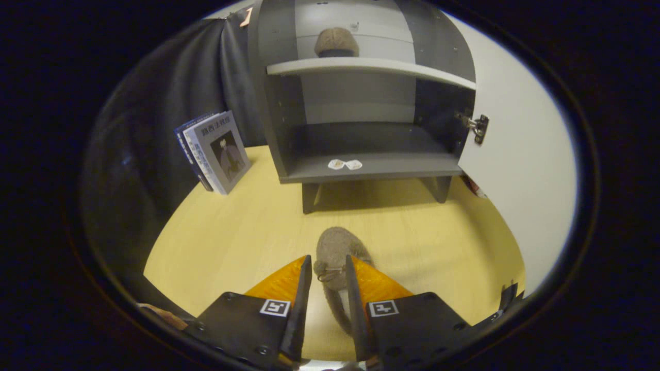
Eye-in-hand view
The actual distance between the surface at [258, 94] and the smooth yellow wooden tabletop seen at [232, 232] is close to thirty-three centimetres.
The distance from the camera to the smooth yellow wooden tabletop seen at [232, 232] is thirty-three centimetres.
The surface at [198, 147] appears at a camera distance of thirty-three centimetres.
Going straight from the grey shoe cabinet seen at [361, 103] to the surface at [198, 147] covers forty-nine centimetres.
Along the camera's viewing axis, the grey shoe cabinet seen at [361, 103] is forty-five centimetres out.
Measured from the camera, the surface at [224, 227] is thirty-four centimetres away.
